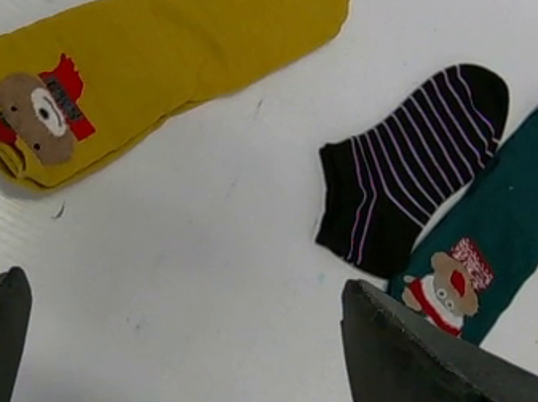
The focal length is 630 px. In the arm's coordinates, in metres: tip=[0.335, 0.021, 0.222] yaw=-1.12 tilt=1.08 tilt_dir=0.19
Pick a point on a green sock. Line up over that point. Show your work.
Green sock: pixel (463, 275)
Going straight down, the gripper lands at: (34, 295)
Offset right in the image ≈ 0.300 m
Offset up in the image ≈ 0.018 m
Image right, in the arm's axes = (cos(yaw), sin(yaw)) = (cos(-1.12), sin(-1.12)) = (0.436, -0.900)
Image up, in the arm's axes = (-sin(yaw), cos(yaw)) = (0.900, 0.436)
Move = offset right · image right + offset up · image up = 0.300 · (0.436, -0.900) + 0.018 · (0.900, 0.436) = (0.147, -0.262) m
Goal = tip + move = (0.335, 0.021) + (0.147, -0.262) = (0.482, -0.241) m
Distance to move = √(0.147² + (-0.262)²) = 0.300 m
Lined up before moving (within 0.02 m)? 0.300 ≥ 0.02, so no
